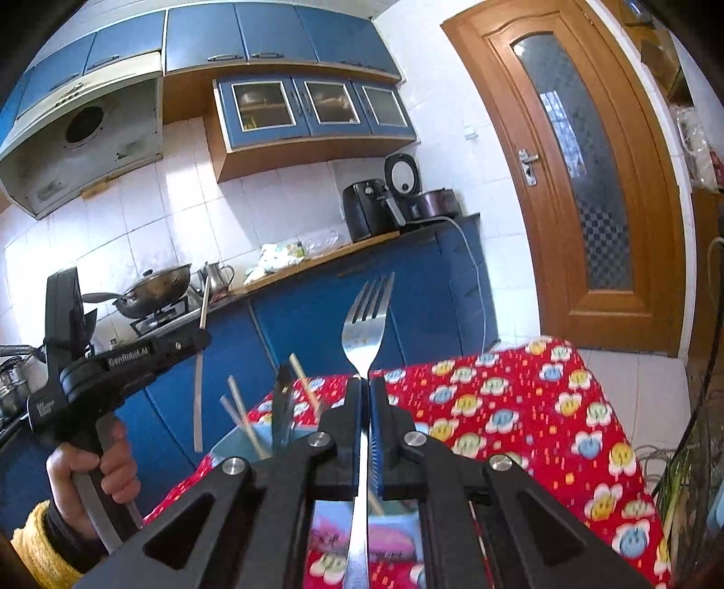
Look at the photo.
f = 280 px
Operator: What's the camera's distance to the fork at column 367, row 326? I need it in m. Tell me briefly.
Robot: Approximately 0.139 metres.
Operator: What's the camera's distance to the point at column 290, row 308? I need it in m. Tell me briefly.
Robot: Approximately 0.801 metres.
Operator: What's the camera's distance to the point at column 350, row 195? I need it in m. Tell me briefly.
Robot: Approximately 1.226 metres.
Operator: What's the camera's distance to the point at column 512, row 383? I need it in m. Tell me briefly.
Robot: Approximately 0.334 metres.
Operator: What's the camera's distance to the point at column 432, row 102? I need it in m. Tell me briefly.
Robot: Approximately 1.203 metres.
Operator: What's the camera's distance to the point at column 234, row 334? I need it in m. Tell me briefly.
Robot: Approximately 0.706 metres.
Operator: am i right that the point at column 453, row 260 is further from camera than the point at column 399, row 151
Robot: no
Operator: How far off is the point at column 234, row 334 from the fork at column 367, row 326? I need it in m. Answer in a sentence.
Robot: My estimate is 0.670 metres.
